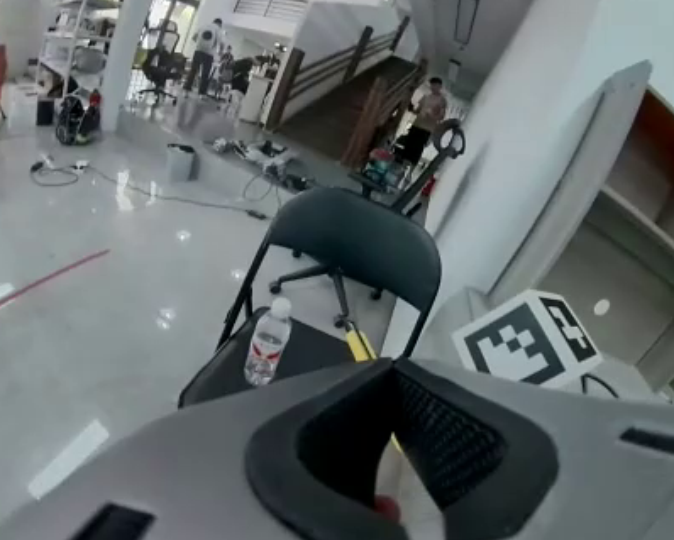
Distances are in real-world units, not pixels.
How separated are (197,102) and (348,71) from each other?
9.167 ft

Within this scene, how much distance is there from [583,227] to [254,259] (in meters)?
0.78

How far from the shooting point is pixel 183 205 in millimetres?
1745

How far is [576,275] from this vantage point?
1.471 feet

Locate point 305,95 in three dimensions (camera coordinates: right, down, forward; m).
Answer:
(-0.631, -2.860, 3.719)

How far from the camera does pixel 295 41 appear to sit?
113.21 inches

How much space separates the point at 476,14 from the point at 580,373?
3937 millimetres

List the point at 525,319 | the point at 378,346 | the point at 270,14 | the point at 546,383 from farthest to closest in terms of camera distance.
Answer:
the point at 270,14, the point at 378,346, the point at 525,319, the point at 546,383

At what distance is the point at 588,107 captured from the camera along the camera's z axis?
0.29 metres

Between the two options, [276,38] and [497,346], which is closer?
[497,346]

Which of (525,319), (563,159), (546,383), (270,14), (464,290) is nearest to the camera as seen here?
(546,383)

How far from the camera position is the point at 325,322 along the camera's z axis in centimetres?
131.5

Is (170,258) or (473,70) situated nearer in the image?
(170,258)

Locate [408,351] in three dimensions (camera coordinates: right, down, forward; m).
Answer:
(0.170, 0.204, 0.601)

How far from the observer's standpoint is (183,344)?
0.98 m

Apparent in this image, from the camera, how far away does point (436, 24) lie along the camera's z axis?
8.487 ft

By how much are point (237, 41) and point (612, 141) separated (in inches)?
204.98

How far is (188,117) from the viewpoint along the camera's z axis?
2.97m

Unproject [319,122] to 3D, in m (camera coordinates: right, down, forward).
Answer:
(-0.359, -2.327, 3.709)

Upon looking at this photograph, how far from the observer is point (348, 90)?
4.28 meters

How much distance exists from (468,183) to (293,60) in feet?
11.61

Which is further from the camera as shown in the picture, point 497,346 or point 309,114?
point 309,114

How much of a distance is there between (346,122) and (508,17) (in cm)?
277.9
